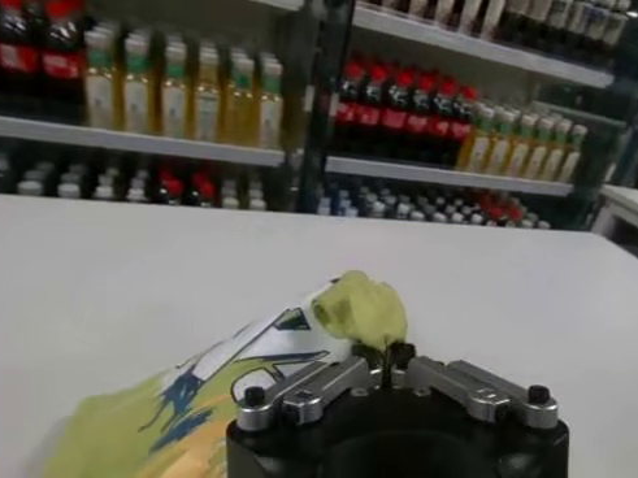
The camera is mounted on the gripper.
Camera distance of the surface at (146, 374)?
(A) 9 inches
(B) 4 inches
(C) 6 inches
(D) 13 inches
D
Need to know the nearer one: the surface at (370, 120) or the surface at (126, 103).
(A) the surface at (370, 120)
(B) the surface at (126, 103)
B
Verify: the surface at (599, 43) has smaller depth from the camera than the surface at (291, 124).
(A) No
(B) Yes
A
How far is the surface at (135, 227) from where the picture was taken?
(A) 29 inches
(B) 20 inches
B
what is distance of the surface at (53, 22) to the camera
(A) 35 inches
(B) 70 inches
A
